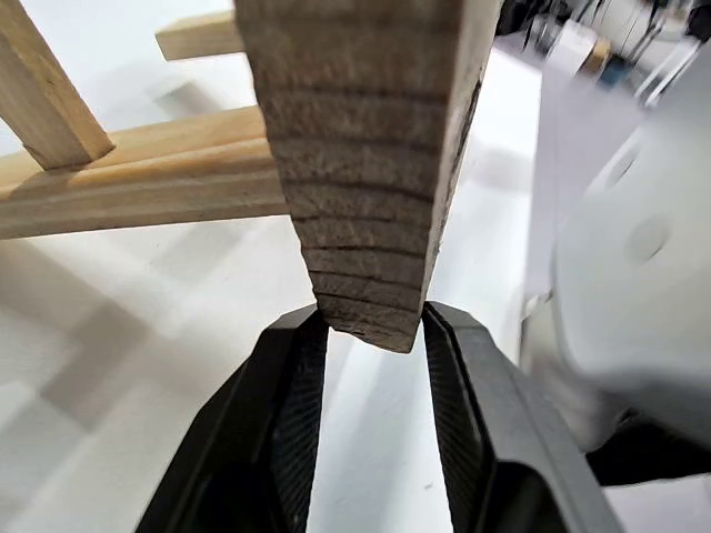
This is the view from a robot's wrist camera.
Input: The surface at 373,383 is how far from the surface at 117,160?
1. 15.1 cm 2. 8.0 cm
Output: 1
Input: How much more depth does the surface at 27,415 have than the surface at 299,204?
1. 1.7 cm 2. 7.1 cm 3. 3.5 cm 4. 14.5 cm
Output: 2
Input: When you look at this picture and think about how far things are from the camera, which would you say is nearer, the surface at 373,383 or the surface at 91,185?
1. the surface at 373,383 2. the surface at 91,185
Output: 2
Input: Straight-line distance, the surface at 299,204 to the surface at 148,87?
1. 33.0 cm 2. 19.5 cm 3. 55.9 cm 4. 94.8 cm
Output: 1
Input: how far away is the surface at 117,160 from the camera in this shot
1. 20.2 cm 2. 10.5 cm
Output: 2
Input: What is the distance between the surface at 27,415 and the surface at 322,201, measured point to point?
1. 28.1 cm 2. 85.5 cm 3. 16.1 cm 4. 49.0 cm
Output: 3
